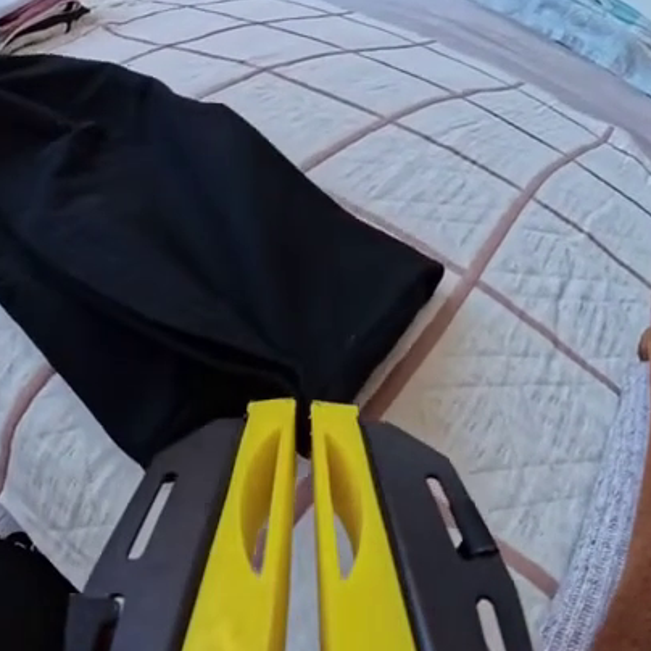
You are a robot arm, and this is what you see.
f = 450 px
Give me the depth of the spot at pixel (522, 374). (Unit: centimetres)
37.5 cm.
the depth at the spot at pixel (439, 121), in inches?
26.1 in.
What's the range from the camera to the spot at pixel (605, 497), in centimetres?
27.5 cm.
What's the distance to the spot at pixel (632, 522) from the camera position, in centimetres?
24.0 cm.
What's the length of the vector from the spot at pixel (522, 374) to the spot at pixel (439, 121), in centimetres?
45.3 cm.
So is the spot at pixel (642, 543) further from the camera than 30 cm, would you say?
No.
